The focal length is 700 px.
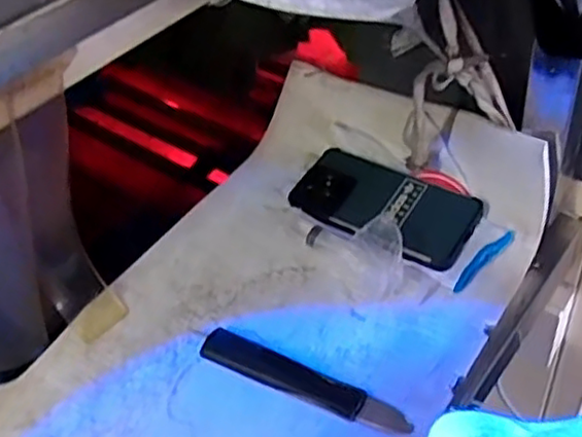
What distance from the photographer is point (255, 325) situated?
56.6 centimetres

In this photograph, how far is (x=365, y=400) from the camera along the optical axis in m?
0.495

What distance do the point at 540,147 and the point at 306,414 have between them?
277mm

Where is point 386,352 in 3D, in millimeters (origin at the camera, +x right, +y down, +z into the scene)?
(74, 102, 533)

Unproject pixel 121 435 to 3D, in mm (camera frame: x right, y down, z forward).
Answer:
(-122, 157, 514)

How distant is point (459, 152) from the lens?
61.0 cm

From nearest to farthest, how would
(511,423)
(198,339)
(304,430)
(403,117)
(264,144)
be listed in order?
(511,423)
(304,430)
(198,339)
(403,117)
(264,144)

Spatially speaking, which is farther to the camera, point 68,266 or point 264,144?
point 264,144

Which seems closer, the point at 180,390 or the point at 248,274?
the point at 180,390

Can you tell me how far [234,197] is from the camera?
2.180 ft

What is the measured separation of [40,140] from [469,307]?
34.9 centimetres

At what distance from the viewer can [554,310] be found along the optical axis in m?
0.664

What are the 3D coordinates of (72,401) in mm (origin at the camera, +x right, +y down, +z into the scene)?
(-163, 137, 533)

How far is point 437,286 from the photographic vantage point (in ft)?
1.866

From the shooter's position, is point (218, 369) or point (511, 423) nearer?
point (511, 423)

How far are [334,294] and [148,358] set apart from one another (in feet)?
0.507

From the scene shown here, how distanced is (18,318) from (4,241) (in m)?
0.069

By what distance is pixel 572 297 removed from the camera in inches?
27.18

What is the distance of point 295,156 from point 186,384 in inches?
10.41

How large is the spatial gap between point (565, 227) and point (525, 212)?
81 mm

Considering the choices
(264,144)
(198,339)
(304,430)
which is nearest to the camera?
(304,430)

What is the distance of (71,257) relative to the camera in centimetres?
58.0

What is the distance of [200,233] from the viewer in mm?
639
